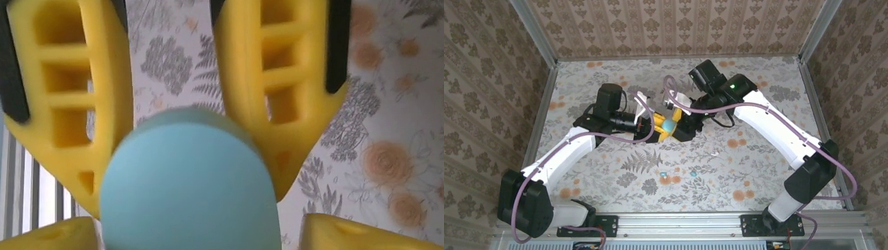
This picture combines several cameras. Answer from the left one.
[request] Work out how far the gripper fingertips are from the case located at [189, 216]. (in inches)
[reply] Around 0.9 inches.
